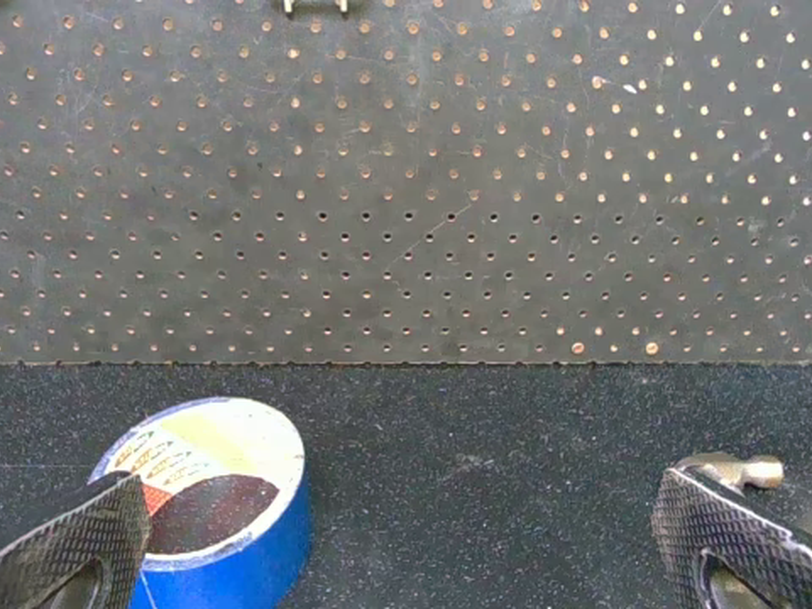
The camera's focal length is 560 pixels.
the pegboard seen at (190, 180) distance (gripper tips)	0.274 metres
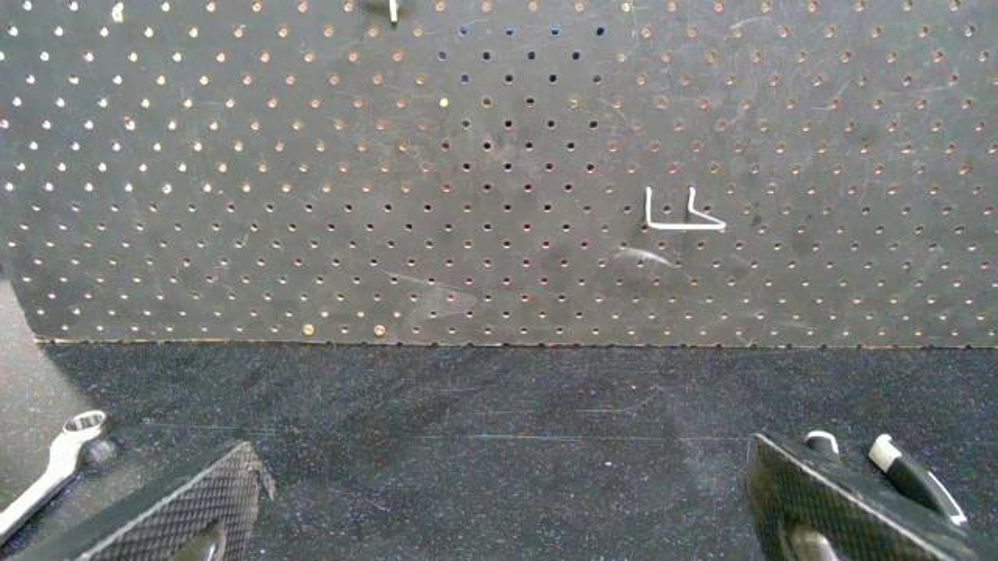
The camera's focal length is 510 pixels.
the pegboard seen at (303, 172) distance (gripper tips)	0.277 metres
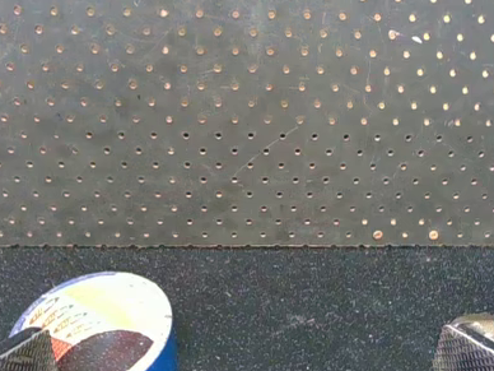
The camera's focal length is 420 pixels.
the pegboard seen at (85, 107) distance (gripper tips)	0.275 metres
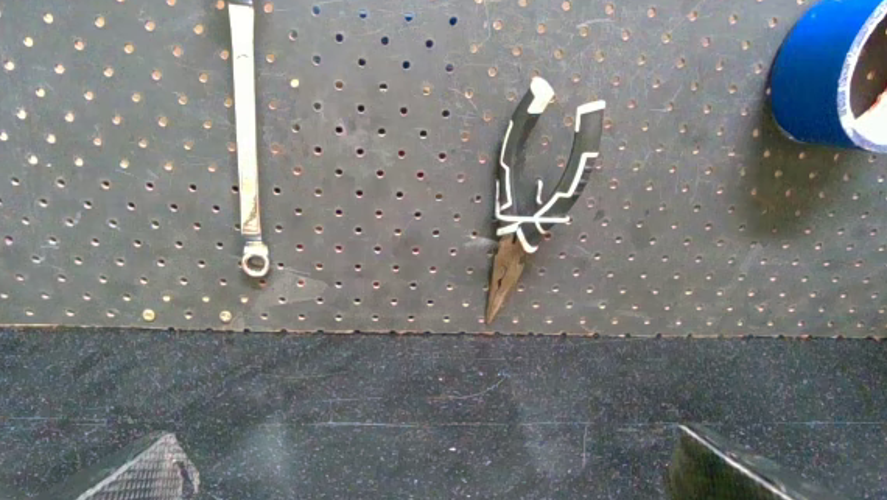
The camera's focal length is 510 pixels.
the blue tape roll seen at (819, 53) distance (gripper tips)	0.335 metres
